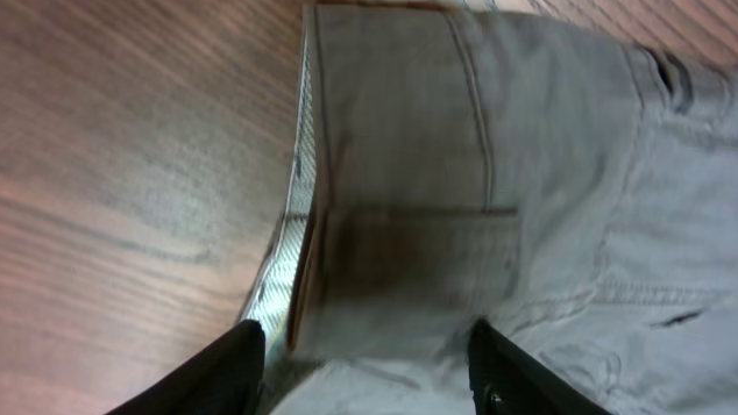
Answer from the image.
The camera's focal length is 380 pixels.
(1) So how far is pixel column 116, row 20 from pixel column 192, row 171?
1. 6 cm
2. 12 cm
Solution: 1
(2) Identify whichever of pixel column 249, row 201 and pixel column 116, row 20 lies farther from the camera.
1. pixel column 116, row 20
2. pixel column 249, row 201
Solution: 2
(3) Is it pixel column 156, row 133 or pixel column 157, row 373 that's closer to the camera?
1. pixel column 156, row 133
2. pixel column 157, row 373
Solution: 1
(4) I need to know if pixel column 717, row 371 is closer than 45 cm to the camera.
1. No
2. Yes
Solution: 2
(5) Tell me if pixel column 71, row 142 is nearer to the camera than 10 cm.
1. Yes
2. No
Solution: 2
